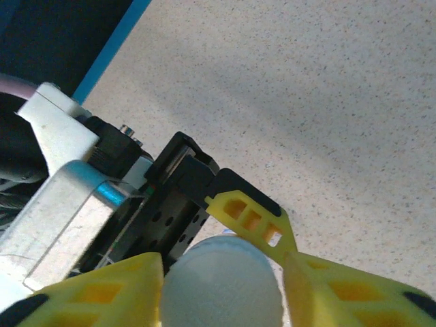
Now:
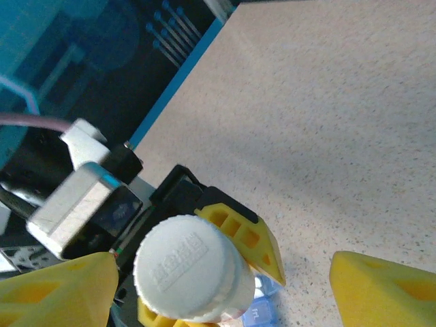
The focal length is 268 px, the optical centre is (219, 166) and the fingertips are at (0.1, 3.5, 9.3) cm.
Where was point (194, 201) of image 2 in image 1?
[204, 186]
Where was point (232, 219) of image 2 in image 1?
[251, 210]
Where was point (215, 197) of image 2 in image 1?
[230, 183]
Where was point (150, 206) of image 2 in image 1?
[148, 188]
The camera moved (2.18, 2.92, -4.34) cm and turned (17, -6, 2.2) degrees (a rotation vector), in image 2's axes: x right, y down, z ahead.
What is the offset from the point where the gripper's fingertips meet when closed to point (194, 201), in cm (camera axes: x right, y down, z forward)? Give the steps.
Match in image 1: (204, 186)
Lens distortion: small
Corrected for the turn = (204, 186) rotated by (-17, 6, -2.2) degrees = (235, 270)
Disparity in y = 270 − 201 = 69 px
Pixels from centre = 270 − 166 = 104 px
Depth = (focal length × move down − pixels from centre × move ahead) ÷ disparity = (268 × 2.92 − 104 × (-4.34)) ÷ 69 = (782.56 − (-451.36)) ÷ 69 = 1233.92 ÷ 69 = 17.9 cm
Right of the camera = (x − centre x) × depth ÷ focal length = (194 − 219) × 17.9 ÷ 268 = -1.7 cm
Down from the camera = (y − centre y) × depth ÷ focal length = (201 − 166) × 17.9 ÷ 268 = 2.3 cm
Offset = (right, down, depth) − fingertips = (-1.7, 2.3, 17.9) − (0.1, 3.5, 9.3) = (-1.8, -1.2, 8.6) cm
Between the fingers? no
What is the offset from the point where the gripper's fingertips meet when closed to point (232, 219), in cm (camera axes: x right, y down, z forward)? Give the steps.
Match in image 1: (251, 210)
Lens distortion: small
Corrected for the turn = (251, 210) rotated by (-17, 6, -2.2) degrees = (288, 298)
Disparity in y = 298 − 219 = 79 px
Pixels from centre = 298 − 166 = 132 px
Depth = (focal length × move down − pixels from centre × move ahead) ÷ disparity = (268 × 2.92 − 132 × (-4.34)) ÷ 79 = (782.56 − (-572.88)) ÷ 79 = 1355.44 ÷ 79 = 17.2 cm
Right of the camera = (x − centre x) × depth ÷ focal length = (232 − 219) × 17.2 ÷ 268 = 0.8 cm
Down from the camera = (y − centre y) × depth ÷ focal length = (219 − 166) × 17.2 ÷ 268 = 3.4 cm
Offset = (right, down, depth) − fingertips = (0.8, 3.4, 17.2) − (0.1, 3.5, 9.3) = (0.7, -0.1, 7.9) cm
Between the fingers? no
